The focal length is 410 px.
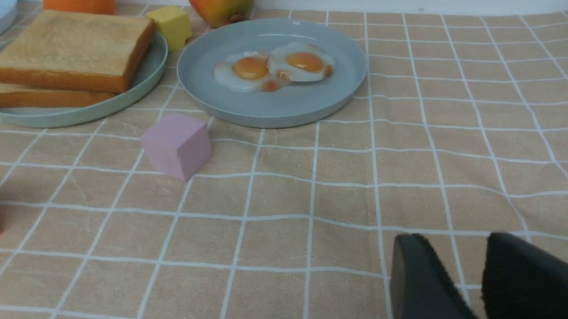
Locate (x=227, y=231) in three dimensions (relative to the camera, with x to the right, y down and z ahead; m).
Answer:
(-0.039, 0.050, 0.283)

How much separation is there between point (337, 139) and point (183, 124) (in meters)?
0.127

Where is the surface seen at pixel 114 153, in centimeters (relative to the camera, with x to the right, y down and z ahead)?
(-14.0, -0.5, 34.3)

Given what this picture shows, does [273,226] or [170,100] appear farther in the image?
[170,100]

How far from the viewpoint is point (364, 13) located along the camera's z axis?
0.531m

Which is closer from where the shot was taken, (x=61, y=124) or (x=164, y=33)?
(x=61, y=124)

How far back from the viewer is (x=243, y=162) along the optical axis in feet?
1.086

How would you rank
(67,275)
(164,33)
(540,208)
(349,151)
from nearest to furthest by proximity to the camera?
1. (67,275)
2. (540,208)
3. (349,151)
4. (164,33)

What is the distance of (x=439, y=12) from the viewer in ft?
1.723

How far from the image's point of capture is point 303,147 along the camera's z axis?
344 millimetres

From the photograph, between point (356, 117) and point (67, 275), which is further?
point (356, 117)

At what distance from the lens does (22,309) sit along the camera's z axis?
245 mm

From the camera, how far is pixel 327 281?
9.88 inches

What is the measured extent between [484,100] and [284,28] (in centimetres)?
23.0

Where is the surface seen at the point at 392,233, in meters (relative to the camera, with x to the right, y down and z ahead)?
(0.074, 0.050, 0.277)

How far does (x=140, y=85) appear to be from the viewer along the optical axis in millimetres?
382

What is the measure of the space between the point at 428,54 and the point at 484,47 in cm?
6.8

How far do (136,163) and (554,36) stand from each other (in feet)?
1.559

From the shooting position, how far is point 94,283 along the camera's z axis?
256 millimetres

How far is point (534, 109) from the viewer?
0.373 meters

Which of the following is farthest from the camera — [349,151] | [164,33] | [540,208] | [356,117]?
[164,33]

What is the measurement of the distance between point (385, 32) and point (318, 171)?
252mm

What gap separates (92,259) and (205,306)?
8.5 centimetres
